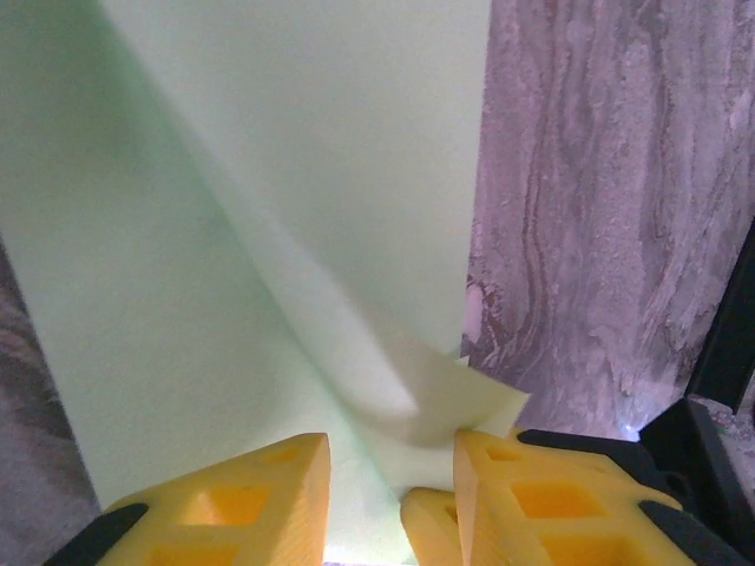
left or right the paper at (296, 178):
left
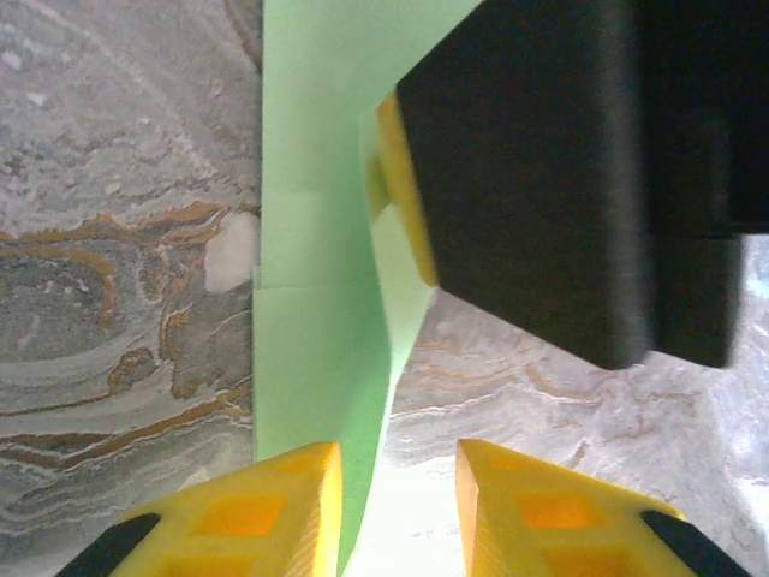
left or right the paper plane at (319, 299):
left
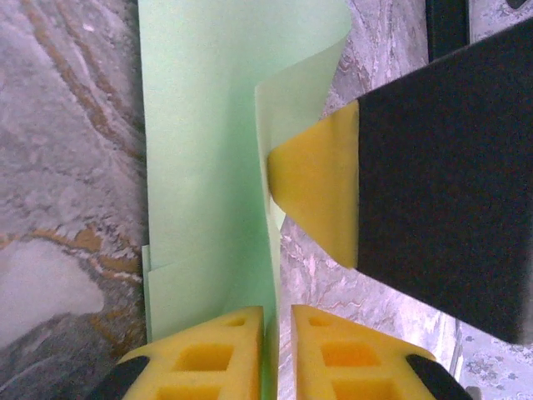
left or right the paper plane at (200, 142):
left
